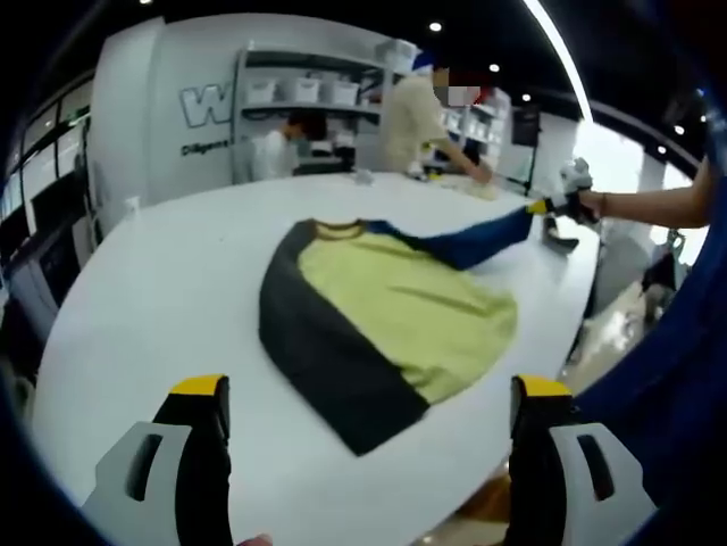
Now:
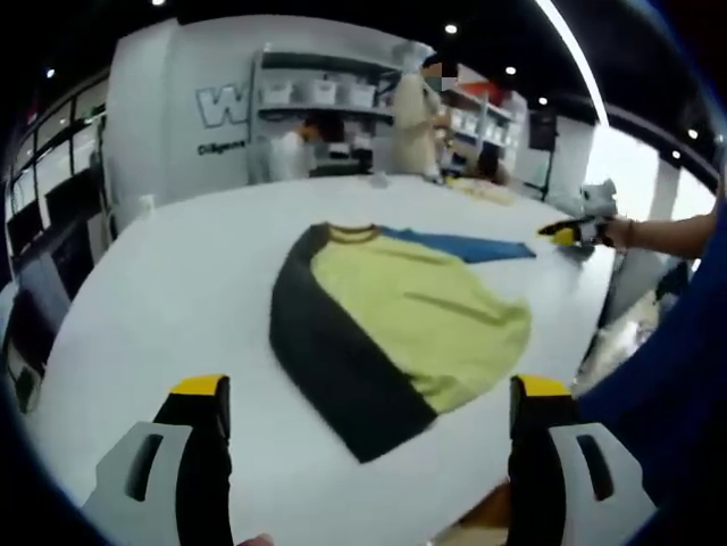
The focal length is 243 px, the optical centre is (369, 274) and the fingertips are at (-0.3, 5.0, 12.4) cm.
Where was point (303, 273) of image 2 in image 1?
[291, 270]
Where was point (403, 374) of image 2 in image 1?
[394, 367]
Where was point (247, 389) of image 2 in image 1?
[241, 386]
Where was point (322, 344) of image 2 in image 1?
[312, 339]
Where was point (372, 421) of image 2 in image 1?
[366, 414]
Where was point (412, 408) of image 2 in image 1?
[405, 400]
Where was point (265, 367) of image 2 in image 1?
[257, 364]
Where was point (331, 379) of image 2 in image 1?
[323, 373]
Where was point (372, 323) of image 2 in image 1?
[360, 317]
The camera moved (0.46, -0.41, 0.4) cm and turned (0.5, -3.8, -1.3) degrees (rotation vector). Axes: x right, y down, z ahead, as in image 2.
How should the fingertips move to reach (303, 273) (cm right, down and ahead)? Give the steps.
Same point in image 1: (291, 270)
Lens distortion: small
Without the rotation = (291, 270) rotated by (-0.5, 3.8, 1.3) degrees = (309, 271)
Shift in x = 309 − 303 = 6 px, too small to triangulate
Depth ≈ 36.0 cm
Right of the camera ≈ -10.0 cm
Down from the camera ≈ -0.1 cm
From the fingertips = (right, down, depth) − fingertips = (-10.0, -0.1, 36.0) − (-0.3, 5.0, 12.4) = (-9.7, -5.1, 23.6) cm
If I closed now, would that point be between the fingertips? no
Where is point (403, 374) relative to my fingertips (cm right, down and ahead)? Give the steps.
Same point in image 1: (394, 367)
Lens distortion: small
Without the rotation = (394, 367) rotated by (-0.5, 3.8, 1.3) degrees = (408, 371)
Shift in x = 408 − 403 = 5 px, too small to triangulate
Depth ≈ 24.0 cm
Right of the camera ≈ 3.6 cm
Down from the camera ≈ 10.7 cm
From the fingertips = (right, down, depth) − fingertips = (3.6, 10.7, 24.0) − (-0.3, 5.0, 12.4) = (3.9, 5.7, 11.6) cm
If I closed now, would that point be between the fingertips? no
